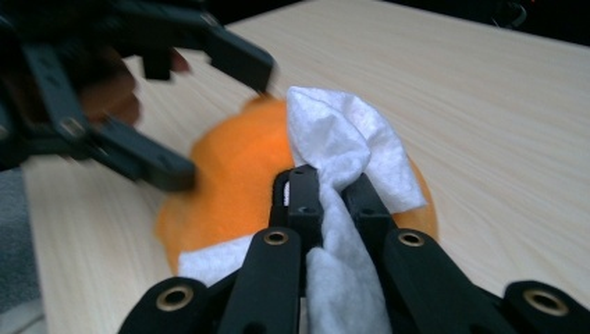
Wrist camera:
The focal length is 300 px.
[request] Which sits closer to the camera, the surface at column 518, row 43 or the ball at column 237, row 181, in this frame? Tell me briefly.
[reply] The ball at column 237, row 181 is nearer the lens.
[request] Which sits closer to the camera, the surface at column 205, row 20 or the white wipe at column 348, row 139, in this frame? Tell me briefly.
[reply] The white wipe at column 348, row 139 is nearer the lens.
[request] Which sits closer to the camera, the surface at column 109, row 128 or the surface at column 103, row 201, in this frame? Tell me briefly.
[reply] The surface at column 109, row 128 is nearer the lens.
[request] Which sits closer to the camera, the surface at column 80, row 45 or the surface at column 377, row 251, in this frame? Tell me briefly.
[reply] The surface at column 377, row 251 is nearer the lens.
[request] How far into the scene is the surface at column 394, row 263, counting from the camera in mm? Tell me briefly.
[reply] I'd estimate 63 millimeters.
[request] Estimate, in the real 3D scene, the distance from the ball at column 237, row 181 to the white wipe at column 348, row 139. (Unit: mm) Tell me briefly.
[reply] Roughly 42 millimeters in a straight line.
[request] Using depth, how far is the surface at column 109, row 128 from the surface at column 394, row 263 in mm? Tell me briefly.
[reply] Straight line: 112 millimeters.
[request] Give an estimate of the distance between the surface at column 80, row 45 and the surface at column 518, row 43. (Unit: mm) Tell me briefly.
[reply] Looks like 489 millimeters.
